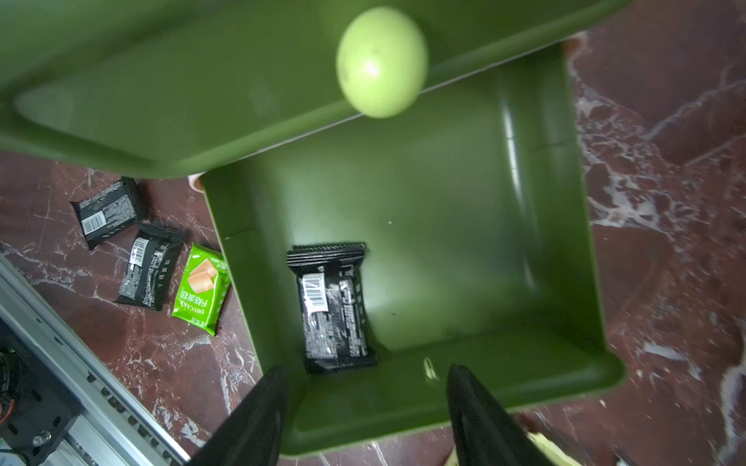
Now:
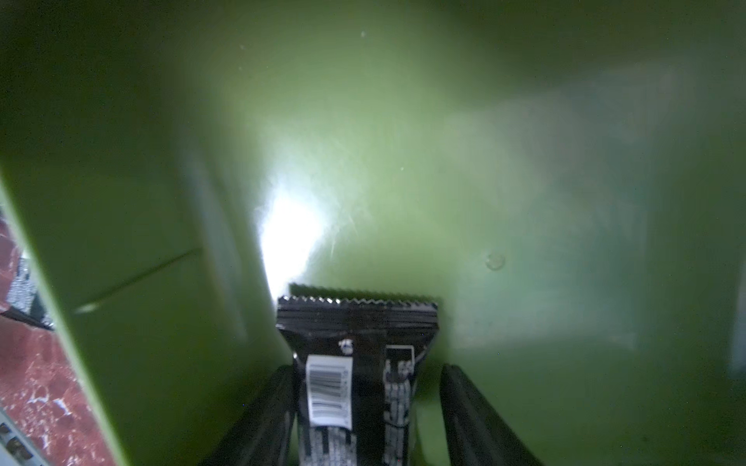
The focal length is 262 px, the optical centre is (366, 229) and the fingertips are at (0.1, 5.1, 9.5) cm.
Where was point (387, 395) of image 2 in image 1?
[341, 288]
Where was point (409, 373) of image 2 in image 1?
[350, 275]
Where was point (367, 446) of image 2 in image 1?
[336, 319]
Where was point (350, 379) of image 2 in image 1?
[323, 283]
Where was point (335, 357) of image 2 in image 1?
[315, 273]
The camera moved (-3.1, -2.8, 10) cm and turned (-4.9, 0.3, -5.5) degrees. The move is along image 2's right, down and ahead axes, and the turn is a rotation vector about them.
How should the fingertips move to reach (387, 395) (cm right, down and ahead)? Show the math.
Match in image 1: (341, 288)
Lens distortion: small
With the camera's turn undone = (341, 288) rotated by (4.9, -0.3, 5.5) degrees = (336, 262)
Parallax in y = 262 - 395 = -133 px
Pixels from centre = 262 - 229 = 33 px
Depth = (focal length * move down - pixels from centre * move ahead) / parallax = (262 * (-2.8) - 33 * 10) / (-133) = (-733.6 - 330) / (-133) = -1063.6 / (-133) = 8.0 cm
Right of the camera: about 0.6 cm
Down from the camera: about 4.7 cm
From the fingertips = (right, down, depth) - fingertips = (0.6, 4.7, 8.0) - (0.1, 5.1, 9.5) = (0.5, -0.4, -1.5) cm
If I closed now, would that point be between the fingertips? maybe
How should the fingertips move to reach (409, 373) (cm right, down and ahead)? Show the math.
Match in image 1: (350, 275)
Lens distortion: small
With the camera's turn undone = (350, 275) rotated by (4.9, -0.3, 5.5) degrees = (346, 250)
Parallax in y = 250 - 373 = -123 px
Pixels from centre = 250 - 229 = 21 px
Depth = (focal length * move down - pixels from centre * move ahead) / parallax = (262 * (-2.8) - 21 * 10) / (-123) = (-733.6 - 210) / (-123) = -943.6 / (-123) = 7.7 cm
Right of the camera: about 1.2 cm
Down from the camera: about 3.9 cm
From the fingertips = (right, down, depth) - fingertips = (1.2, 3.9, 7.7) - (0.1, 5.1, 9.5) = (1.1, -1.2, -1.8) cm
If I closed now, would that point be between the fingertips? no
